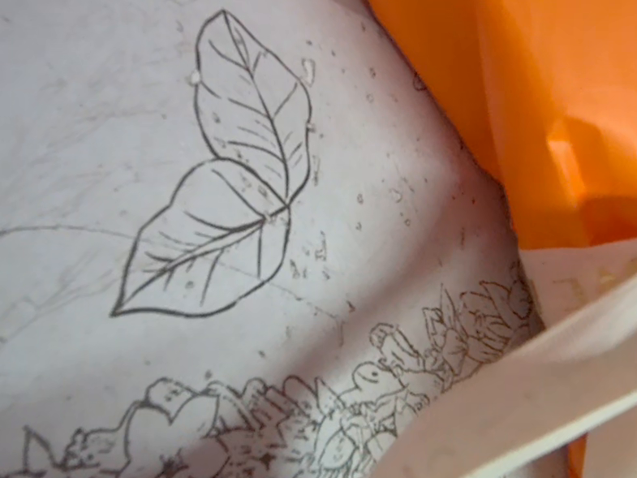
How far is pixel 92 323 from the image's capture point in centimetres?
9.3

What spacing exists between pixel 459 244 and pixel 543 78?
0.160 feet

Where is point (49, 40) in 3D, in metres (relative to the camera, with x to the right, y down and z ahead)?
(-0.048, -0.033, 0.100)

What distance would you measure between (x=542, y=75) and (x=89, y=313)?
9.5 cm

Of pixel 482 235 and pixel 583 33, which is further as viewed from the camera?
pixel 482 235

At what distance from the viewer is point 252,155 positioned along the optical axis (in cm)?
11.7

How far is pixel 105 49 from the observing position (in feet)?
0.346

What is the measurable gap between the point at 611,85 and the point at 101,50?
0.101 meters

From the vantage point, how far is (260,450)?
0.339 feet

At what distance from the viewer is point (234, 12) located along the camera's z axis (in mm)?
123

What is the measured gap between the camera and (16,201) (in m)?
0.091

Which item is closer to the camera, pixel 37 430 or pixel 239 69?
pixel 37 430

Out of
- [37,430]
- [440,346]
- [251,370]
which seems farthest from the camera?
[440,346]

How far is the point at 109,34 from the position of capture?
106mm

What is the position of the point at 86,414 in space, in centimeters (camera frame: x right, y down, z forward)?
(-3.7, 2.6, 9.0)

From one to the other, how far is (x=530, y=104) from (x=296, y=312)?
0.063 m

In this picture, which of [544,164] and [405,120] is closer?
[544,164]

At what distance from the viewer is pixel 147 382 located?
96mm

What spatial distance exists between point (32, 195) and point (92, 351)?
1.03 inches

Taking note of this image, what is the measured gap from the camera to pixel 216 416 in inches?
3.95

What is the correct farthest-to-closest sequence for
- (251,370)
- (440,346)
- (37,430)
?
1. (440,346)
2. (251,370)
3. (37,430)

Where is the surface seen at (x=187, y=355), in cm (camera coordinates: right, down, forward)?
(-2.3, 1.9, 10.0)
